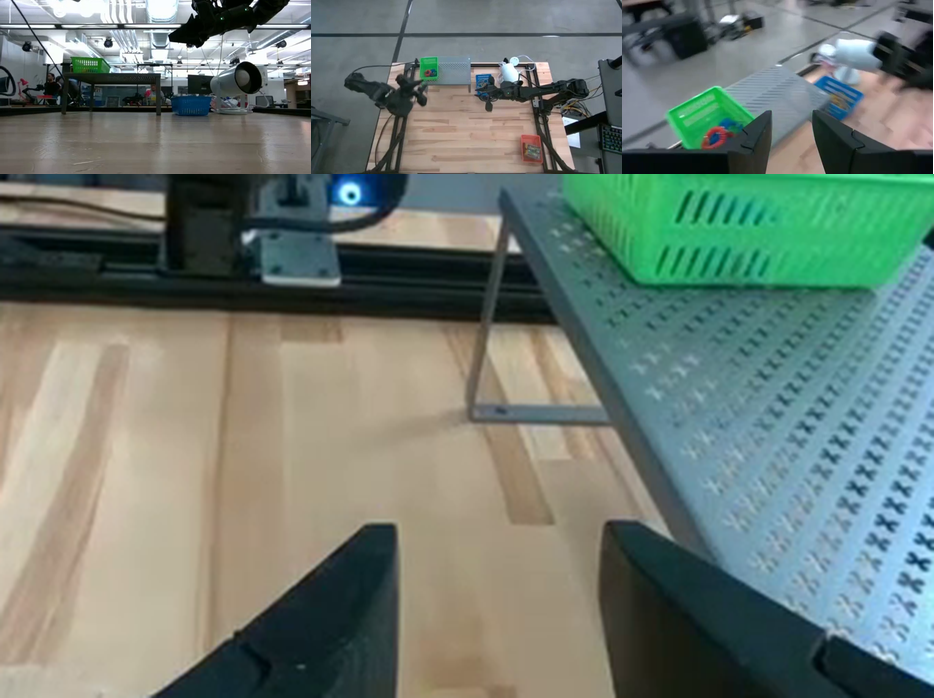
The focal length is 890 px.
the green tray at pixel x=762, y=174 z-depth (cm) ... 35
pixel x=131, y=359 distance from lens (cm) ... 51
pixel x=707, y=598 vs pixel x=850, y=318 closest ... pixel x=707, y=598
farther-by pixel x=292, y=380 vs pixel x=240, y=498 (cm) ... 9
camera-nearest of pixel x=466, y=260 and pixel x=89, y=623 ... pixel x=89, y=623
